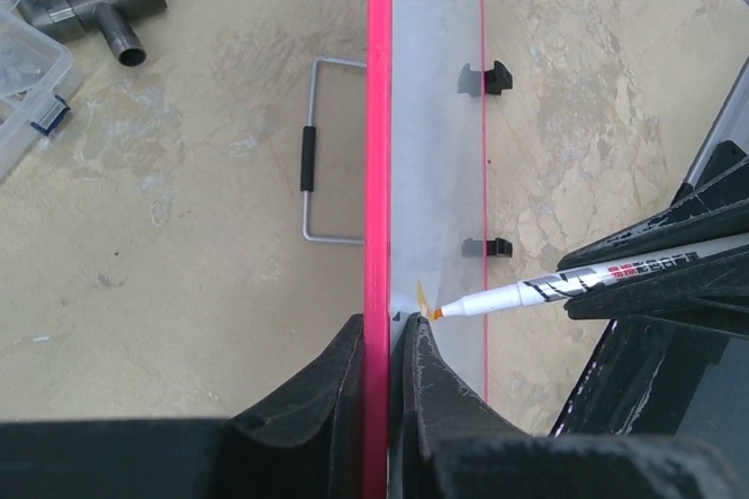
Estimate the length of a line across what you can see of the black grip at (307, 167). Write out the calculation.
Real size ≈ 5.2 cm
Opposite edges: (307, 190), (309, 126)
Size in pixels = √((309 − 307)² + (190 − 126)²) = 64 px
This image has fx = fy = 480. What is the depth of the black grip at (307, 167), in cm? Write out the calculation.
Distance = focal length × real size / size in pixels = 480 × 5.2 / 64 = 39.0 cm
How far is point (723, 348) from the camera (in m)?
0.489
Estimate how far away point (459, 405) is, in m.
0.084
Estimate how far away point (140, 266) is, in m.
0.346
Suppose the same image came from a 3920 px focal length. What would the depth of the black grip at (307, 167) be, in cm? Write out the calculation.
Distance = focal length × real size / size in pixels = 3920 × 5.2 / 64 = 318.5 cm
